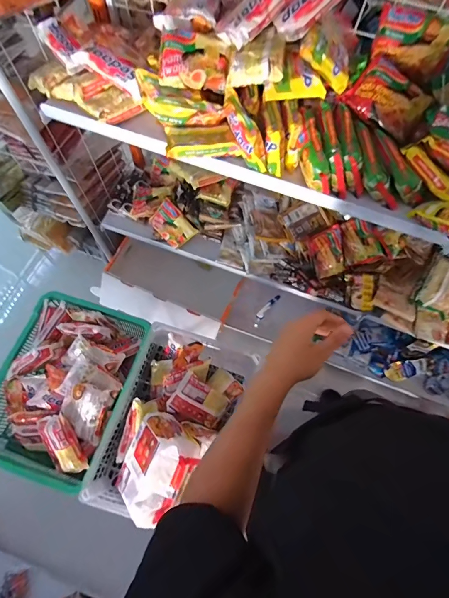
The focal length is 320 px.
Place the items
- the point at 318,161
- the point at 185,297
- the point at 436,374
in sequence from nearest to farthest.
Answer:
1. the point at 318,161
2. the point at 436,374
3. the point at 185,297

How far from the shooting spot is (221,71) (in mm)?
587

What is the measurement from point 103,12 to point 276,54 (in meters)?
0.483

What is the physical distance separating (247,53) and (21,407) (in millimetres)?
960

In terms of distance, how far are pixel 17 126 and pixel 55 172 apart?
0.119m

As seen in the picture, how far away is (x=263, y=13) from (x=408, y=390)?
1.272 meters

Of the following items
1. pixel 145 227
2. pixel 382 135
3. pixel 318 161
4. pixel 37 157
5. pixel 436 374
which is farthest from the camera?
pixel 436 374

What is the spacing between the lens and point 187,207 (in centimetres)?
93.8

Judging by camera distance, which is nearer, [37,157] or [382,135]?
[382,135]

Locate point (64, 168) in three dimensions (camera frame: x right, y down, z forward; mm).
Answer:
(-442, -363, 880)

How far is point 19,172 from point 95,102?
61.4cm

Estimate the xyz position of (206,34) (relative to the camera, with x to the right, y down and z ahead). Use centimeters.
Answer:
(-3.3, -48.8, 58.6)

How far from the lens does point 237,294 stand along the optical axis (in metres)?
1.266

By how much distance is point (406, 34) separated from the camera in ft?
1.839

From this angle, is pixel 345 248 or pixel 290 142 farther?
pixel 345 248

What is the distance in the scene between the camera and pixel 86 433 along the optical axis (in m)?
0.765

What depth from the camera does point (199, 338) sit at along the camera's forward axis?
2.880 feet

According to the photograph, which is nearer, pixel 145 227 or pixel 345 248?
pixel 345 248

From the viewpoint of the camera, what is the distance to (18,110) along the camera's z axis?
668mm

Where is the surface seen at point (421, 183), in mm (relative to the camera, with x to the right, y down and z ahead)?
(348, -204, 561)

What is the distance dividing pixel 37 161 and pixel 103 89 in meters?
0.353

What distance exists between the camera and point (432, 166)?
542 millimetres

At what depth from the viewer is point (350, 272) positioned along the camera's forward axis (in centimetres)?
90.2
